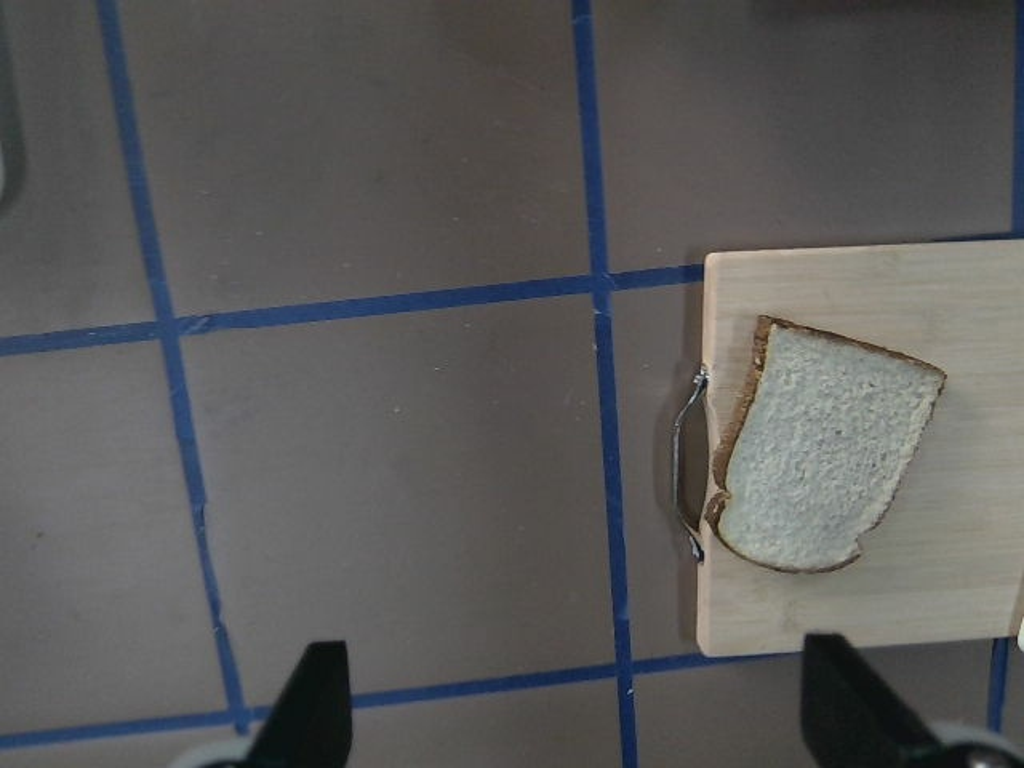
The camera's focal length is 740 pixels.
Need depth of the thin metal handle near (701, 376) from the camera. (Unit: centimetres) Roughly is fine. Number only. 42
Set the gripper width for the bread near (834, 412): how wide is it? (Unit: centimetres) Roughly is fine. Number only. 10
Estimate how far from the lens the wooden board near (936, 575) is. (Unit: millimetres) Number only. 440
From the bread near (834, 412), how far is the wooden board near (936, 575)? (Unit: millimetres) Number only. 133
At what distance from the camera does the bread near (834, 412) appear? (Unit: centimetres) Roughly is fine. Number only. 40
